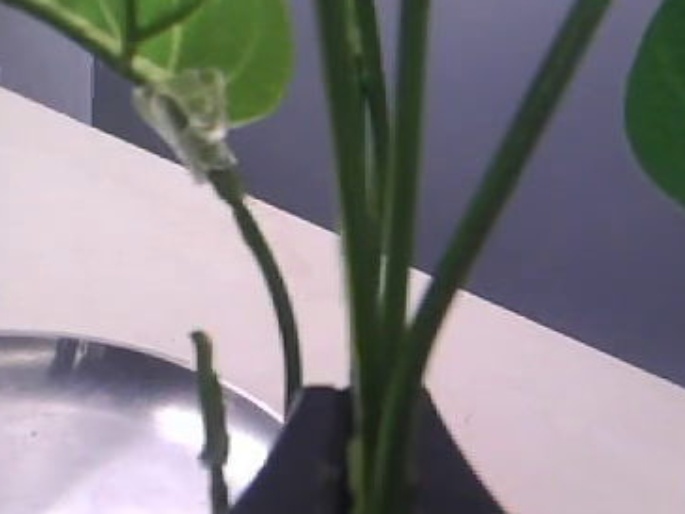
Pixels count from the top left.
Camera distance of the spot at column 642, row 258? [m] Around 0.732 m.
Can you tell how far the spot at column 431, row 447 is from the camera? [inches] Roughly 3.9 in from the viewpoint.
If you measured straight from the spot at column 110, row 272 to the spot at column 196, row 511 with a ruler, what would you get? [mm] Just about 144 mm.
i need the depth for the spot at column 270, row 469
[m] About 0.095 m.
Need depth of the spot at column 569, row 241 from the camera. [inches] Depth: 29.9 in.
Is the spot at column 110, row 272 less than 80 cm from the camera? yes
